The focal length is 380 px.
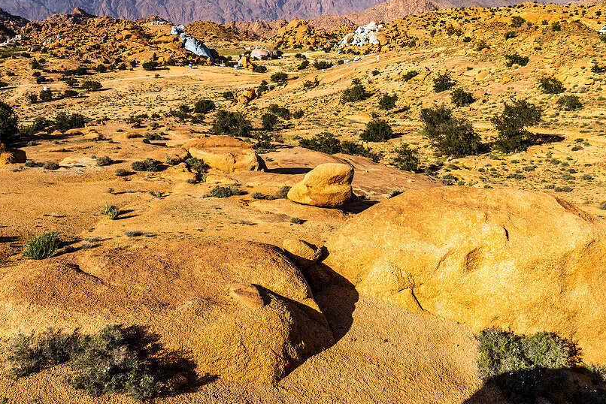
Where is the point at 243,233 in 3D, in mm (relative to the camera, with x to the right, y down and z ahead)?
(-2360, 1228, 15004)

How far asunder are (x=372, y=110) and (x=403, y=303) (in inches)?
1737

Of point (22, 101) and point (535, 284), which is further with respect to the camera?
point (22, 101)

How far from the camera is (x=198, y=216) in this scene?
56.0 ft

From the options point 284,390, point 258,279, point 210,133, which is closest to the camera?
point 284,390

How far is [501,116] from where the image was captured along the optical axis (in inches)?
1488

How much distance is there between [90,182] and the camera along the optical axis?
71.3 ft

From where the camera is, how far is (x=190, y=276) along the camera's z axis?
993 centimetres

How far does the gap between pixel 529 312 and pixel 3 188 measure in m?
23.8

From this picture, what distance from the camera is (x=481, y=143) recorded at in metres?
37.0

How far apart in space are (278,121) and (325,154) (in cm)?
2045

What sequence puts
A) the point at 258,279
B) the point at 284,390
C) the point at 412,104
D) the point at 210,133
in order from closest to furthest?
the point at 284,390, the point at 258,279, the point at 210,133, the point at 412,104

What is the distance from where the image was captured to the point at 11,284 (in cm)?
878

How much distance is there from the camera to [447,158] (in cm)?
3555

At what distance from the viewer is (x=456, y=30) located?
7589 cm

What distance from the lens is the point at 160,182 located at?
2240cm

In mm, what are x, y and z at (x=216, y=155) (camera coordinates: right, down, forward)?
(-5783, -3140, 24864)

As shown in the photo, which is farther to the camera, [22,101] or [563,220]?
[22,101]

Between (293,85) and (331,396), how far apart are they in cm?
6300

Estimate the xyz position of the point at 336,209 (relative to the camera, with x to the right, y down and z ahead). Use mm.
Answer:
(1661, 310, 19088)

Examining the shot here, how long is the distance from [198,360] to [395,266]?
6.18 metres

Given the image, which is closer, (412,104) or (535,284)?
(535,284)

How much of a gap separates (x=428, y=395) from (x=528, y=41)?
66216 millimetres
